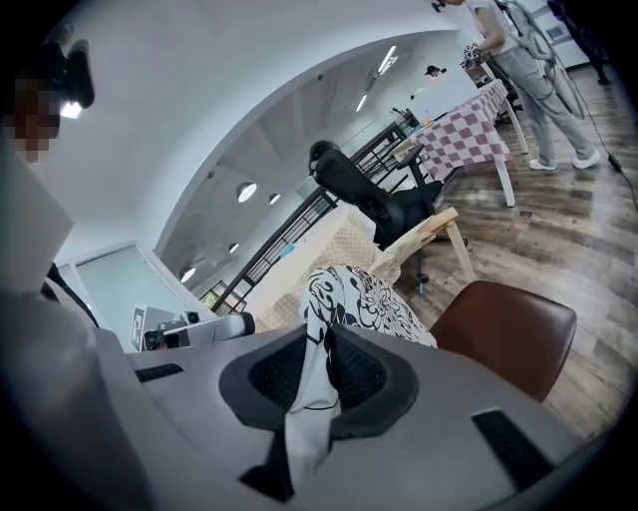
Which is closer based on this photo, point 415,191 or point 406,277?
point 415,191

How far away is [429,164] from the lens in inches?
40.89

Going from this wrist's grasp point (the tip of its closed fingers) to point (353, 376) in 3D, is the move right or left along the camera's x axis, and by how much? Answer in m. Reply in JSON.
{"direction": "right", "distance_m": 0.027}

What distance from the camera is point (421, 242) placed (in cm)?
31.5

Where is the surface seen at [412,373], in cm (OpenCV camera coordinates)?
(3.7, 5.0, 4.6)

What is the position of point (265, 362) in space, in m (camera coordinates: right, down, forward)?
(-0.026, 0.054, 0.060)

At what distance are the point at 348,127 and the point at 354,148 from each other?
90.7 cm

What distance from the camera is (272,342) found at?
7.2 centimetres

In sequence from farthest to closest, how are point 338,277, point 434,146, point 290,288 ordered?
point 434,146, point 290,288, point 338,277

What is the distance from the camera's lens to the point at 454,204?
1174 millimetres

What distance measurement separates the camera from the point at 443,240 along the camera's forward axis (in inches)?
36.39

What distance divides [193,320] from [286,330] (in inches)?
7.41

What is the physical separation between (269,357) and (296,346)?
0.080 ft

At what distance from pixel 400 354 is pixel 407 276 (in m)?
1.223

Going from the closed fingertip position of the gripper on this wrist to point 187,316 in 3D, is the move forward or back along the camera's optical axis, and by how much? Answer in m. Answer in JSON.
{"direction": "forward", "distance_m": 0.056}

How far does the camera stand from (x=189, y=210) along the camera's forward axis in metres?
2.986

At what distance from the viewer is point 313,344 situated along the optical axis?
94 millimetres

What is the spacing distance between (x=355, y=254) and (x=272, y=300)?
1.238 feet

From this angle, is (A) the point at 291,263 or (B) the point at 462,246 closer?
(B) the point at 462,246

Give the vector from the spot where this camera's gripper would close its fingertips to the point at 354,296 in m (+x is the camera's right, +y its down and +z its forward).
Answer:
(0.035, -0.013, 0.018)

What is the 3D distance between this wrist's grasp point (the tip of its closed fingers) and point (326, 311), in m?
0.013

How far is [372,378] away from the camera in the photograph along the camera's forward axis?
0.062 meters

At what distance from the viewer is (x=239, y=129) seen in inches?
52.08

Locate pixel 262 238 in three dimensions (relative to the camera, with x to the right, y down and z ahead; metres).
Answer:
(-2.317, -0.499, 5.746)

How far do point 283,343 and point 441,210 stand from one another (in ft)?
5.903

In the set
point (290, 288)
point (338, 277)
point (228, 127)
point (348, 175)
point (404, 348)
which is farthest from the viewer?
point (228, 127)
